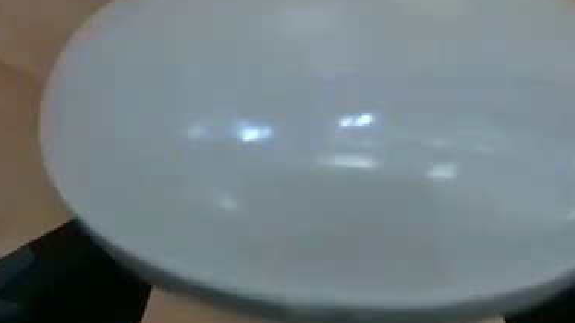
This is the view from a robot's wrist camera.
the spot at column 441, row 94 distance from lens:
14 cm
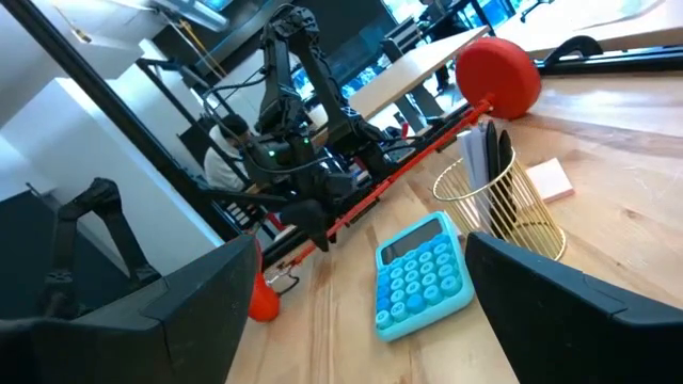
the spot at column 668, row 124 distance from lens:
36 cm
